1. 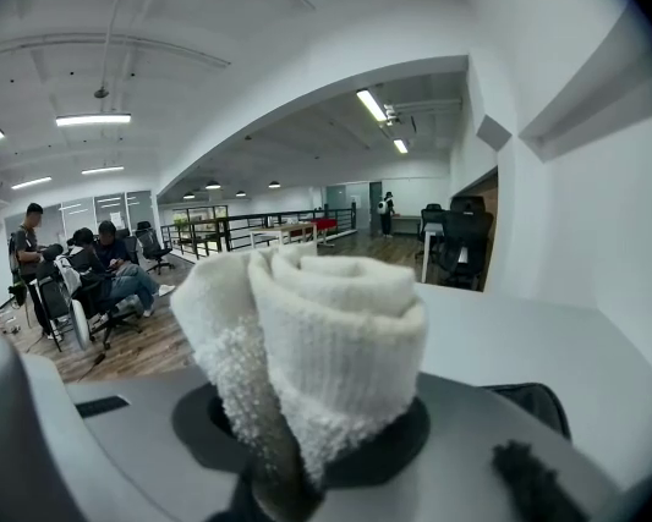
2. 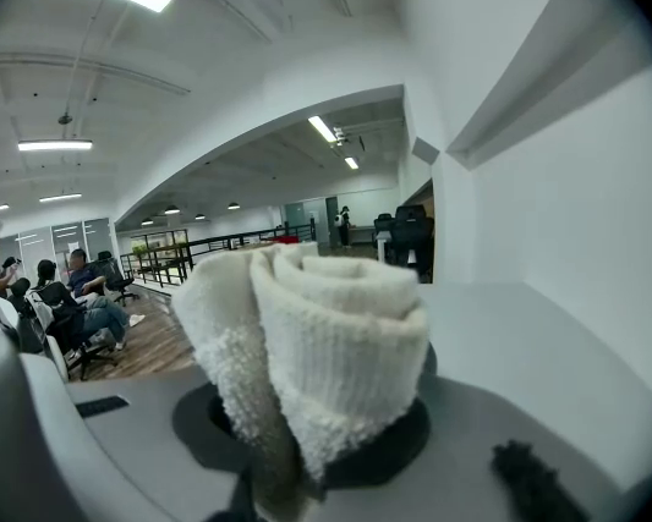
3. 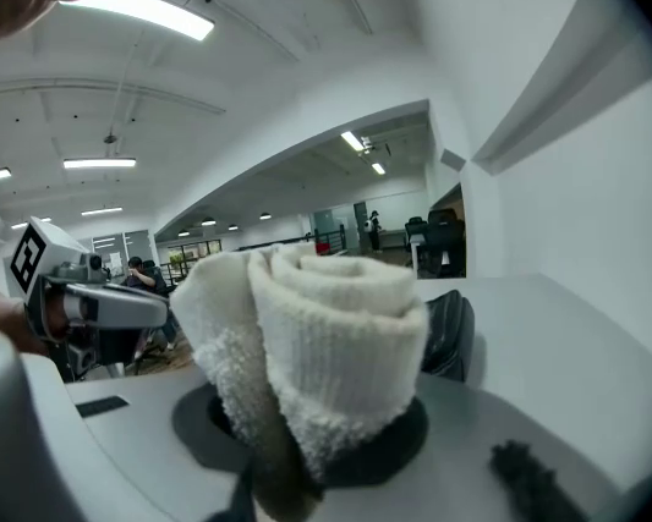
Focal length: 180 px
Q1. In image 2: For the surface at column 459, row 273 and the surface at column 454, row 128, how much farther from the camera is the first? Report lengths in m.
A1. 0.37

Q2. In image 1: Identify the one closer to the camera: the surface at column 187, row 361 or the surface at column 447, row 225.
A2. surface at column 187, row 361

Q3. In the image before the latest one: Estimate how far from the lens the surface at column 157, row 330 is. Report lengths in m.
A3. 1.69

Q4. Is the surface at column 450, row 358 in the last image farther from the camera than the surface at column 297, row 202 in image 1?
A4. no

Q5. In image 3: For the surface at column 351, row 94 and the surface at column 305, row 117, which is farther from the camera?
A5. surface at column 305, row 117

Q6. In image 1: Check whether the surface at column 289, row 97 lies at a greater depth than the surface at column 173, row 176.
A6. no

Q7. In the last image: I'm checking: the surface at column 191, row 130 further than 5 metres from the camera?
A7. no

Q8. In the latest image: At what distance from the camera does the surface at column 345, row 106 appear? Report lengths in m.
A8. 1.58

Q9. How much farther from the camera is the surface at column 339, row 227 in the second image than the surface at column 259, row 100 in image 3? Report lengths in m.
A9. 3.85

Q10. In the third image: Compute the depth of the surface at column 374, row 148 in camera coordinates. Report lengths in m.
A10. 3.92

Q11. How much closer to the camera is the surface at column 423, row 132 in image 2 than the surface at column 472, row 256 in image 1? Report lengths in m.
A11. 0.54

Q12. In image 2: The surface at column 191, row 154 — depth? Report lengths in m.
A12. 1.99

